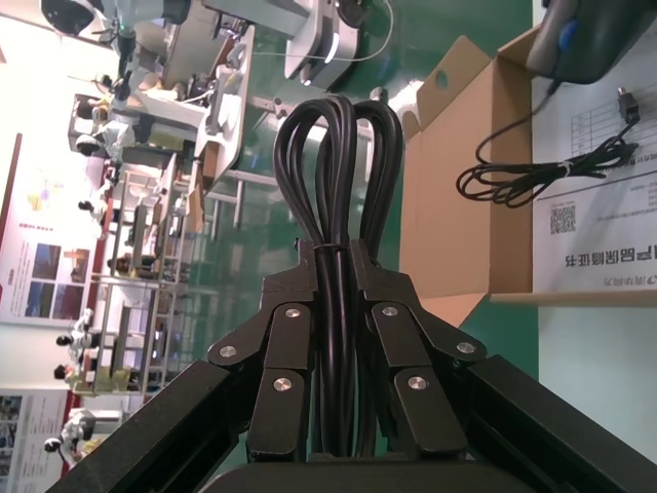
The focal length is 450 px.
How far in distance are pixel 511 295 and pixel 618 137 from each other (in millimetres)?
149

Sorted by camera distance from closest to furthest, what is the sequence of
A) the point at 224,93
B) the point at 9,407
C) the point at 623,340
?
the point at 623,340
the point at 224,93
the point at 9,407

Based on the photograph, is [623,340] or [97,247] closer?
[623,340]

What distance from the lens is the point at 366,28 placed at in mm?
2444

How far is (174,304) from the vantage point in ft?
19.95

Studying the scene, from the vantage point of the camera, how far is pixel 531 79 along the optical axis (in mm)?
451

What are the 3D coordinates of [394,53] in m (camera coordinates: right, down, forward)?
(0.311, -0.915, 2.147)

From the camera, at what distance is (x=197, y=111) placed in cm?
417.7

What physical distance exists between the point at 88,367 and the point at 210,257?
224.0 centimetres

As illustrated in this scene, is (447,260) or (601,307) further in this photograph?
(447,260)

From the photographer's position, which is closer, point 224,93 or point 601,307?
point 601,307

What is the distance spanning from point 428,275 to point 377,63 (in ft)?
6.57

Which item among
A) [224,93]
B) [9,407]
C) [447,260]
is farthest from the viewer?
[9,407]

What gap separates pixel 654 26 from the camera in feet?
1.16

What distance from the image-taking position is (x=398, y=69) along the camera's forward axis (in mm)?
2092

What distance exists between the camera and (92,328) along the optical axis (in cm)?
612.4

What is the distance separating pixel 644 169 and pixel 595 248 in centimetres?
6.7

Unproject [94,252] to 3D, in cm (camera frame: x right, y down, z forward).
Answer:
(-371.3, 8.9, 687.7)

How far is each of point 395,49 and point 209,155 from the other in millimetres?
1011

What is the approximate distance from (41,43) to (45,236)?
2.90 m

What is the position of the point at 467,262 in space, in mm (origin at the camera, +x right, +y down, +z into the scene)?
(137, 16, 449)

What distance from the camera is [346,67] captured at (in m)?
2.34

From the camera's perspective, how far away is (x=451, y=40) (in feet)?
5.81
